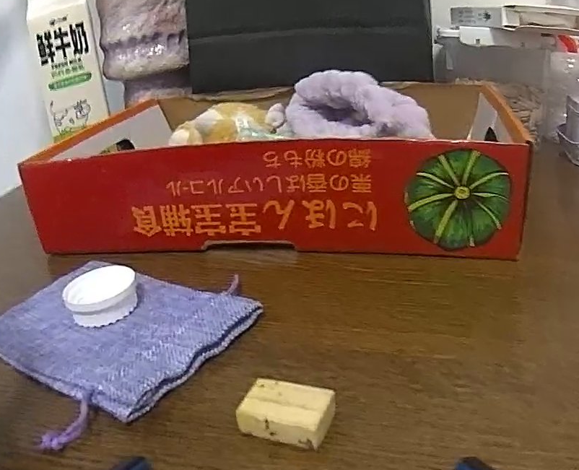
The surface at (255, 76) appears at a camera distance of 56 cm.
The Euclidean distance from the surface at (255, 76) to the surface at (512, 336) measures 42 cm.
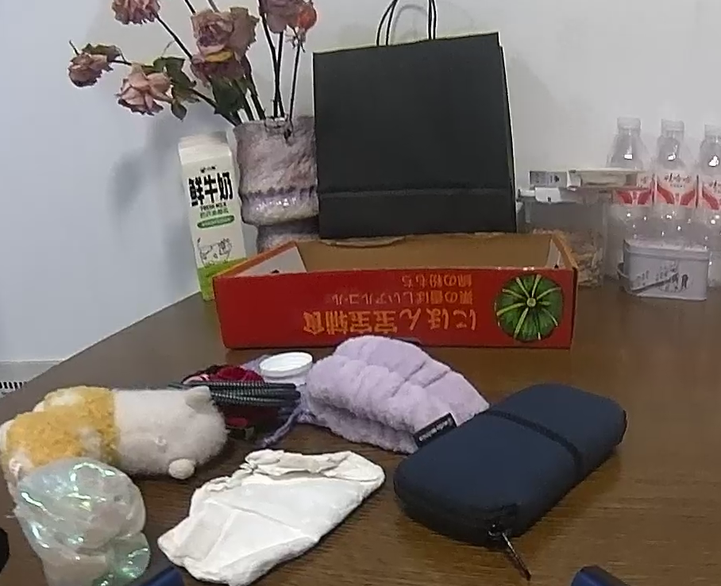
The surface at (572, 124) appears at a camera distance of 78 cm.
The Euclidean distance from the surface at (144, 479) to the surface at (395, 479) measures 16 cm.
